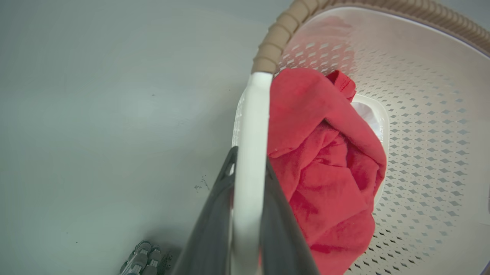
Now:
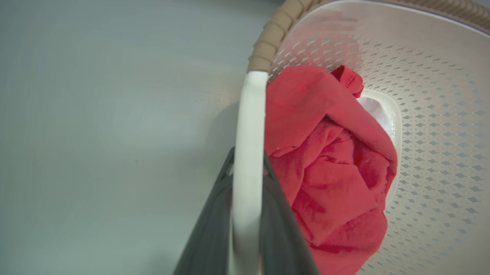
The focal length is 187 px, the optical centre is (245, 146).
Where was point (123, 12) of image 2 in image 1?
out of view
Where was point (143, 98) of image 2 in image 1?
[169, 9]
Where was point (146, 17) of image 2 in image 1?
out of view
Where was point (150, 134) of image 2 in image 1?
[172, 32]
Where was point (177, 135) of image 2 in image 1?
[188, 35]
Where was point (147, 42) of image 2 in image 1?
out of view
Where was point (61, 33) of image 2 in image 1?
out of view
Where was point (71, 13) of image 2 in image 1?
out of view
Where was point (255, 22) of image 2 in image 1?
out of view
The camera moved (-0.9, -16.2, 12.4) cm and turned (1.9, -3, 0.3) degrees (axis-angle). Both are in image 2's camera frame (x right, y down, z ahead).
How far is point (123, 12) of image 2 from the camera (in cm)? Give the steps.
Match in image 1: out of view, so can't triangulate
Estimated depth ≈ 16.6 cm
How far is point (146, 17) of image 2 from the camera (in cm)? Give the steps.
Match in image 1: out of view, so can't triangulate
Estimated depth ≈ 17.3 cm
